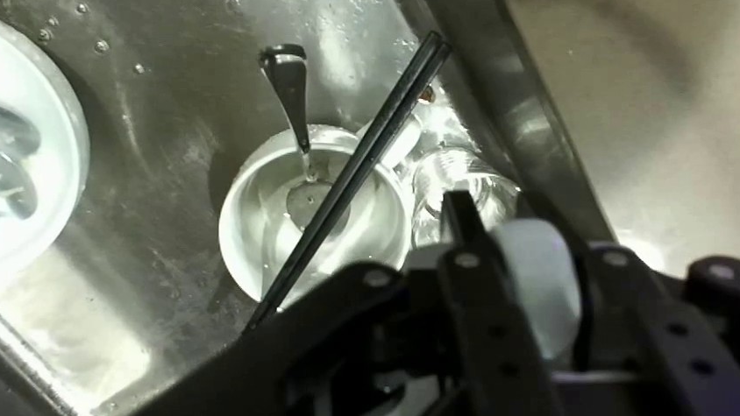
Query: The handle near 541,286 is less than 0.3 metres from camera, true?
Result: Yes
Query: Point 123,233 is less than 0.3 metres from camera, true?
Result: No
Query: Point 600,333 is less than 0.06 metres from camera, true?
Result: No
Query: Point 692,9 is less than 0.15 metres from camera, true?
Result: No
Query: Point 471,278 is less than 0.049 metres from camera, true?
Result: No
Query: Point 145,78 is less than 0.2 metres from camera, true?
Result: No
